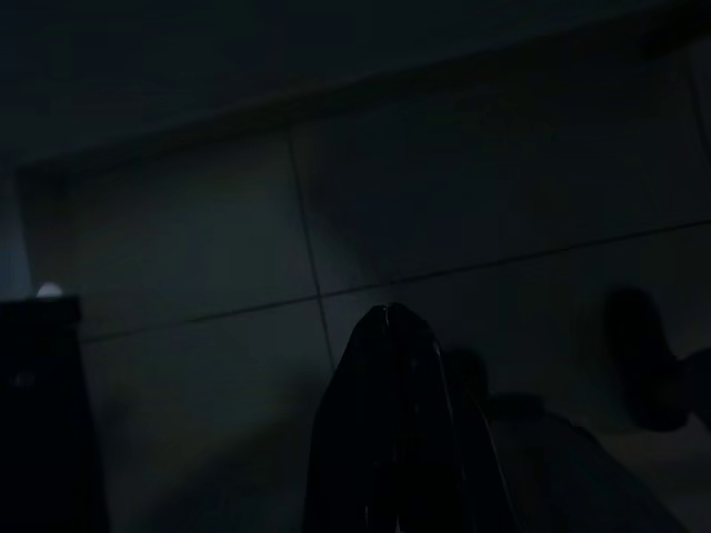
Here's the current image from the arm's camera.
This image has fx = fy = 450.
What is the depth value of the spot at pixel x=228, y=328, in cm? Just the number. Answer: 68.3
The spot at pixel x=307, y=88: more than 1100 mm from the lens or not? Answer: Nope
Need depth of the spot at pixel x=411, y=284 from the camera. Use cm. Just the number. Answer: 63.5
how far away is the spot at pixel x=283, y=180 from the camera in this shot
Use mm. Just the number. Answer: 669
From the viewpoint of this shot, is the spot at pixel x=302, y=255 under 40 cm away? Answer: Nope
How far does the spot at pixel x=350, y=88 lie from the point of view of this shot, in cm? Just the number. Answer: 58.0
